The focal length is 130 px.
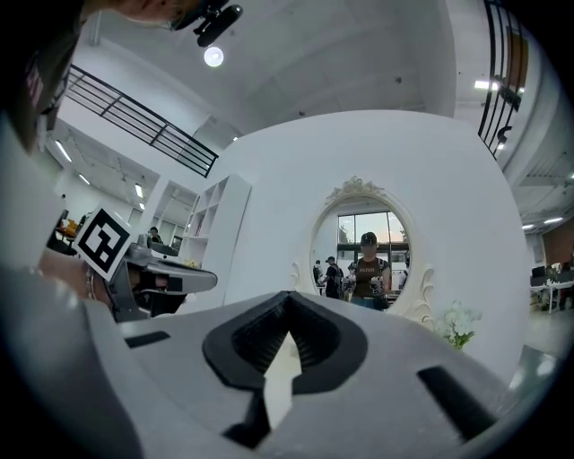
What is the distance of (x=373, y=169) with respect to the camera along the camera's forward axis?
0.646m

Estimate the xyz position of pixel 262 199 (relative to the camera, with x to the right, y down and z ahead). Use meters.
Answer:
(-0.237, -0.215, 1.162)

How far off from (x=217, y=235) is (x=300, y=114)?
505.1 cm

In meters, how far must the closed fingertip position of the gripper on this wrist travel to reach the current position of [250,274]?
0.912

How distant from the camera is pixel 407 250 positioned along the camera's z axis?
0.448 meters

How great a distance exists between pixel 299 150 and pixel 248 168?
2.575 feet

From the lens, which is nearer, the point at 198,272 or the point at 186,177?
the point at 198,272

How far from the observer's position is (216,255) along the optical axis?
3.337 ft

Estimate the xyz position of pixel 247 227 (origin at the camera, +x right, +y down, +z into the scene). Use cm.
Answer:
(-35.8, 2.9, 113.9)

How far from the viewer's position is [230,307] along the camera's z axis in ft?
0.262

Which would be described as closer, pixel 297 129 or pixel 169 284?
pixel 169 284

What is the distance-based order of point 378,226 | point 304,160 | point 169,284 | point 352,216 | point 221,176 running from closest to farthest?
point 169,284 → point 378,226 → point 352,216 → point 304,160 → point 221,176

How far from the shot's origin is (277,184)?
1.110m

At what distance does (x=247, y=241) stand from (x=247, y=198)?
486 mm

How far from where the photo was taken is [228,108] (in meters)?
3.239

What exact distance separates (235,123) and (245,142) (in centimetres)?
252.9

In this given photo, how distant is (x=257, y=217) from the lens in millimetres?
1105

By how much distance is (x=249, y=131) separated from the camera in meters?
4.263

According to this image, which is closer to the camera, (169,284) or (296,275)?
(169,284)

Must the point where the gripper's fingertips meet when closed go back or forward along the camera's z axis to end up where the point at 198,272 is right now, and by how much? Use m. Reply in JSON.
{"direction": "forward", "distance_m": 0.052}

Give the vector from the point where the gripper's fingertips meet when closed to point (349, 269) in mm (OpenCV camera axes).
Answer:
(283, 157, 467)

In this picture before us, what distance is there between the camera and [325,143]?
3.155 feet

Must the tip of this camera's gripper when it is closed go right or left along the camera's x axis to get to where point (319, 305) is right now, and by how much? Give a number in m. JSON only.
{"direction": "right", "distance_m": 0.028}

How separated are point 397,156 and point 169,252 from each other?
2813mm

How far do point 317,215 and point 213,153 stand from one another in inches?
157.83

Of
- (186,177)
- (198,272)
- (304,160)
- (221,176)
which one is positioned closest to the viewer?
(198,272)

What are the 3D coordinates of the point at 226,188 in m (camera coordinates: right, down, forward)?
(-0.580, -0.325, 1.160)
